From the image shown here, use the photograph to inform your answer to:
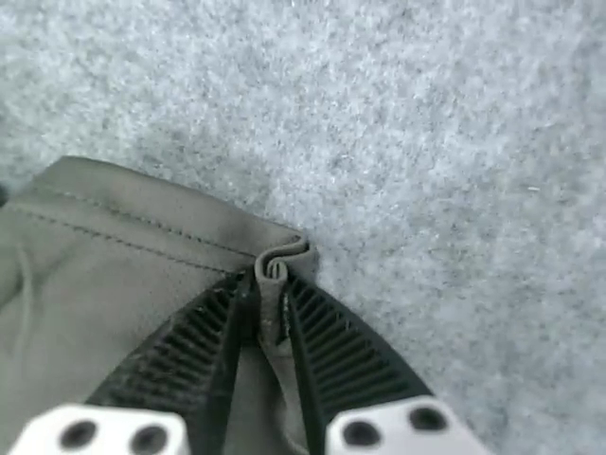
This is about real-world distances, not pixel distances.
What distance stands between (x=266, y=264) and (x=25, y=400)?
0.085m

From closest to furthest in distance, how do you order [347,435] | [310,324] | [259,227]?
[347,435], [310,324], [259,227]

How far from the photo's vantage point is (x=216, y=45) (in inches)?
5.50

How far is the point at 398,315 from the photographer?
0.495ft

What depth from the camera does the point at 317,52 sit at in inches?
5.49

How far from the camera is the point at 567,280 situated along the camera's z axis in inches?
5.80

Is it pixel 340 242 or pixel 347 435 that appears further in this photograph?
pixel 340 242

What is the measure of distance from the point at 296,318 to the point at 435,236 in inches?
2.40

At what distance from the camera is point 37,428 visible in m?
0.074

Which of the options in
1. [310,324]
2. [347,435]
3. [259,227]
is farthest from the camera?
[259,227]

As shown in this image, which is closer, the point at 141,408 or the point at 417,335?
the point at 141,408

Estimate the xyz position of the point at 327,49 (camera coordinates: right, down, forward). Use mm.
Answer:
(10, -55, 139)

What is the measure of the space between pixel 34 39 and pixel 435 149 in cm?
13.6

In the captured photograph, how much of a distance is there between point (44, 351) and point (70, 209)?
0.044 m

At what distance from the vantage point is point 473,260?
0.483 ft

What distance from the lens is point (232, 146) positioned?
0.145 m

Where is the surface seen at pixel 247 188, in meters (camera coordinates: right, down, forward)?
(-0.017, -0.011, 0.147)

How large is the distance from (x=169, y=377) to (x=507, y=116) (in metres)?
0.127

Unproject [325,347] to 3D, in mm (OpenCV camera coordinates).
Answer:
(7, 30, 102)

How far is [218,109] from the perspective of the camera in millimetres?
143

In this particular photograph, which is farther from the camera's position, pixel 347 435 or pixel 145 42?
pixel 145 42

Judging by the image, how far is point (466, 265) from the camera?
0.147 m
